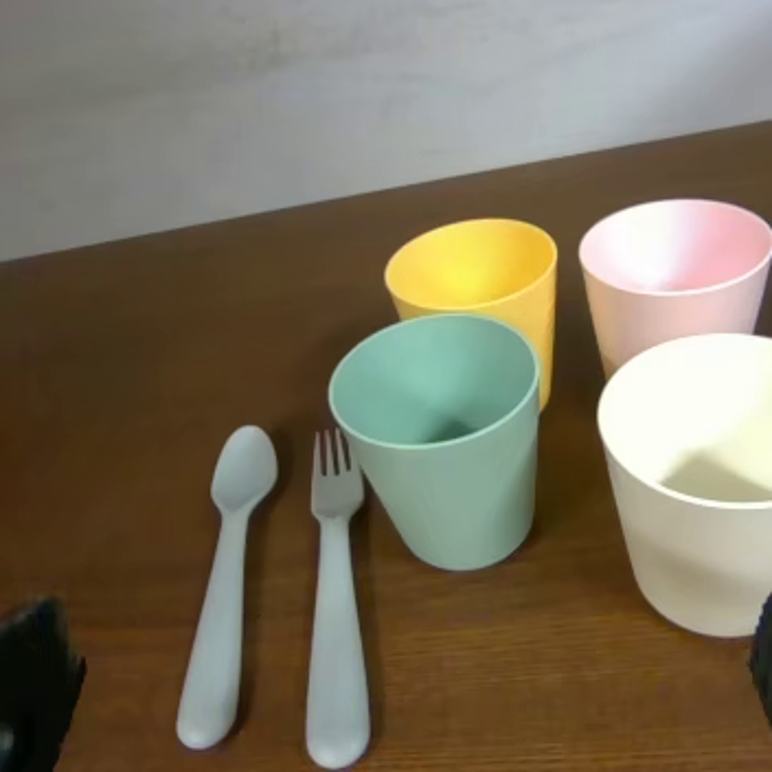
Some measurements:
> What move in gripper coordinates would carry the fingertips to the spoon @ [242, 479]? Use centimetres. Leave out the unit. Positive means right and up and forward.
(-8.9, -12.7, 22.3)
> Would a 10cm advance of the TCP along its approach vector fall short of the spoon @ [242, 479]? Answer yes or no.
yes
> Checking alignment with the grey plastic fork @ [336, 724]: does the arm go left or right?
left
